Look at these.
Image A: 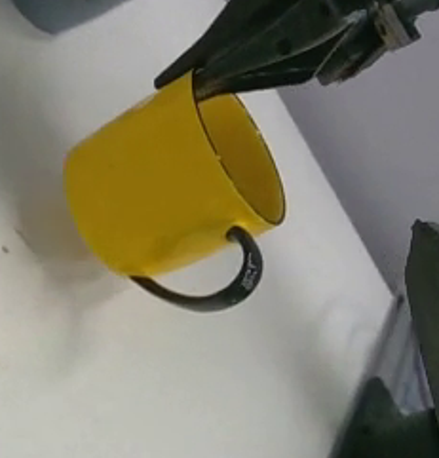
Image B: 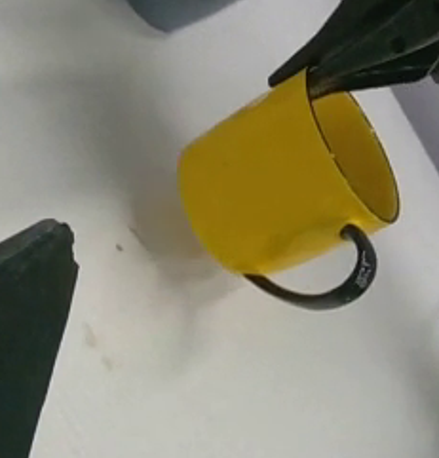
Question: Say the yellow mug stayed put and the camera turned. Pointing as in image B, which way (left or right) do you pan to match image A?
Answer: right

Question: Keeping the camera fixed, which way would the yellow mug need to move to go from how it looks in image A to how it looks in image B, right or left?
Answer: right

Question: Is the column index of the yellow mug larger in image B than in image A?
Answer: yes

